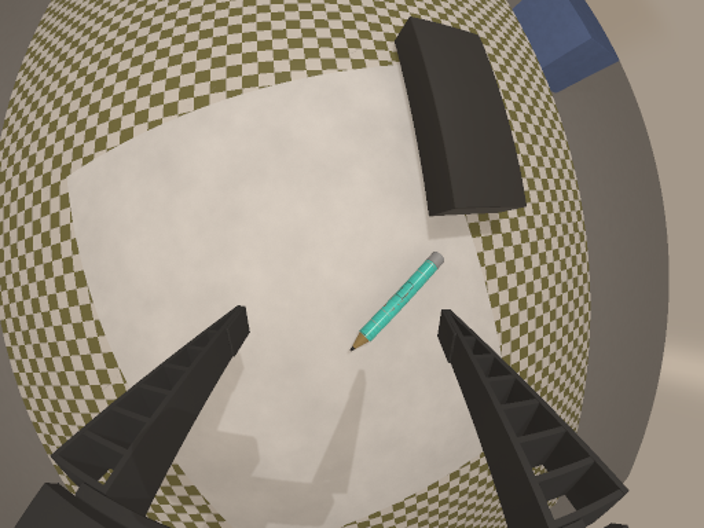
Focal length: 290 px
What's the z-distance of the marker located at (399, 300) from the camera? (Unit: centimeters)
26.0 cm
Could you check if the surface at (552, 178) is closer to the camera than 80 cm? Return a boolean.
True
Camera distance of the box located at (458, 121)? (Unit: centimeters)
23.9 cm
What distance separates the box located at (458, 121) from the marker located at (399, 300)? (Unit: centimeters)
17.9 cm
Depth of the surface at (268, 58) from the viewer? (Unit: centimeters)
24.2 cm
